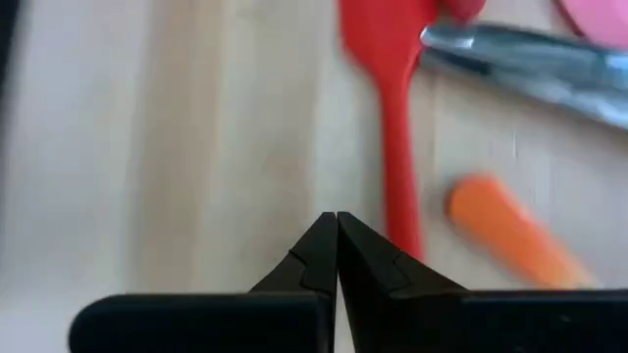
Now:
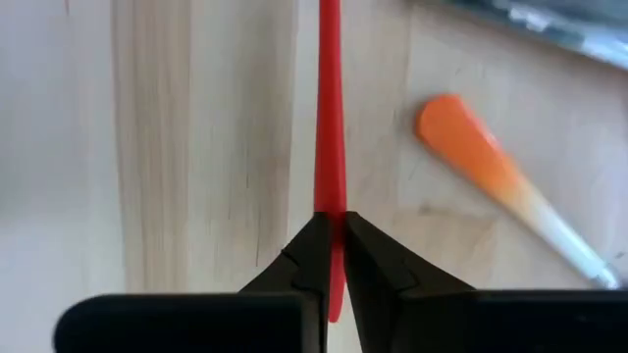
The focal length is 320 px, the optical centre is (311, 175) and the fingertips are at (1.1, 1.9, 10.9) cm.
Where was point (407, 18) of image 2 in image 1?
[432, 98]
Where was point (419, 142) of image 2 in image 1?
[452, 225]
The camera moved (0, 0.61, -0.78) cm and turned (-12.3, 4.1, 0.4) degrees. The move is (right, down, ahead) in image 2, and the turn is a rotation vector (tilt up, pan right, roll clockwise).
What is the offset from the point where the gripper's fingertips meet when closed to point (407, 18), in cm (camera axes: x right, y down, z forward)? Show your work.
Same point in image 1: (432, 98)
Lens distortion: small
With the camera's turn undone = (432, 98) rotated by (12.3, -4.1, -0.4) degrees = (414, 22)
Disparity in x = 414 - 407 = 7 px, too small to triangulate
Depth by eye: about 12.7 cm
Right of the camera = (x - centre x) * depth / focal length = (407 - 311) * 12.7 / 320 = 3.8 cm
Down from the camera = (y - centre y) * depth / focal length = (18 - 175) * 12.7 / 320 = -6.2 cm
Offset = (right, down, depth) - fingertips = (3.8, -6.2, 12.7) - (1.1, 1.9, 10.9) = (2.7, -8.1, 1.8) cm
If I closed now, would that point be between the fingertips? no
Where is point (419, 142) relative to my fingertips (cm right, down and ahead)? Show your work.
Same point in image 1: (452, 225)
Lens distortion: small
With the camera's turn undone = (452, 225) rotated by (12.3, -4.1, -0.4) degrees = (424, 155)
Disparity in y = 155 - 142 = 13 px
Pixels from centre = 155 - 175 = -20 px
Depth = (focal length * move down - pixels from centre * move ahead) / disparity = (320 * 0.61 - (-20) * (-0.78)) / 13 = (195.2 - 15.6) / 13 = 179.6 / 13 = 13.8 cm
Right of the camera = (x - centre x) * depth / focal length = (419 - 311) * 13.8 / 320 = 4.7 cm
Down from the camera = (y - centre y) * depth / focal length = (142 - 175) * 13.8 / 320 = -1.4 cm
Offset = (right, down, depth) - fingertips = (4.7, -1.4, 13.8) - (1.1, 1.9, 10.9) = (3.6, -3.3, 2.9) cm
If I closed now, would that point be between the fingertips? no
